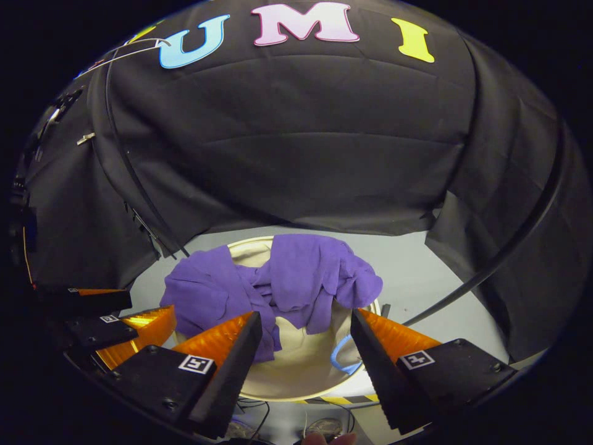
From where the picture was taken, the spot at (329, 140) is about 669 millimetres away.
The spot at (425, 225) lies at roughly 931 millimetres from the camera.
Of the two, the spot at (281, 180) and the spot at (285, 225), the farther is the spot at (285, 225).
